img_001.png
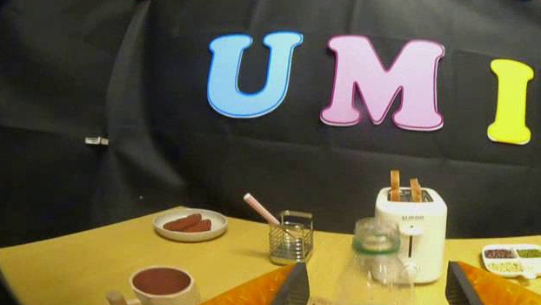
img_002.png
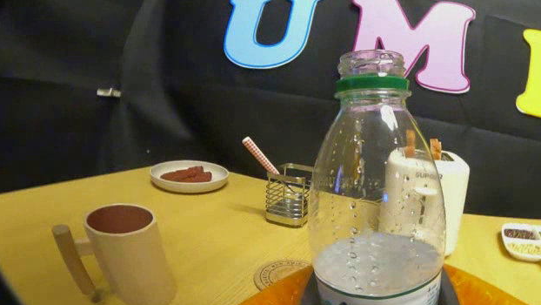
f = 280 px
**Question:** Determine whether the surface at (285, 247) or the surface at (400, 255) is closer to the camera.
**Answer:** The surface at (400, 255).

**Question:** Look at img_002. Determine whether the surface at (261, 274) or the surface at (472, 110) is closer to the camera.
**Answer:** The surface at (261, 274).

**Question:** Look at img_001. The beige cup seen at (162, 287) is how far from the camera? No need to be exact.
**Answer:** 28 cm.

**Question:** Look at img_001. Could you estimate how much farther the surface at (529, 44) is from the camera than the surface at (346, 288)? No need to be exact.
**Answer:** 36 cm.

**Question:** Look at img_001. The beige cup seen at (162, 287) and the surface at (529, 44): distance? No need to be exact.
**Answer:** 107 cm.

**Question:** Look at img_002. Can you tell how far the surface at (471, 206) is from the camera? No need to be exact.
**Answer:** 55 cm.

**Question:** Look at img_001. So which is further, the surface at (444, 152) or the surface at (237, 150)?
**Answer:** The surface at (237, 150).

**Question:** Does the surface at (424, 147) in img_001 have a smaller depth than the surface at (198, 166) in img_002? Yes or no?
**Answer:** Yes.

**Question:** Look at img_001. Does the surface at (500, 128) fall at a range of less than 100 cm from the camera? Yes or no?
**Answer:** Yes.

